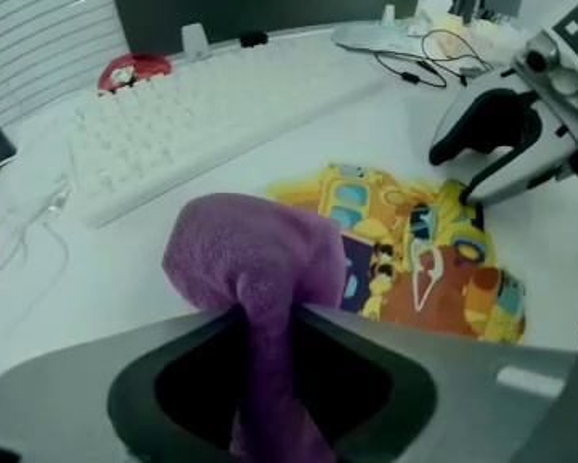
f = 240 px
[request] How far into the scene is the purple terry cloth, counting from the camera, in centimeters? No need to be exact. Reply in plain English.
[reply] About 10 cm.
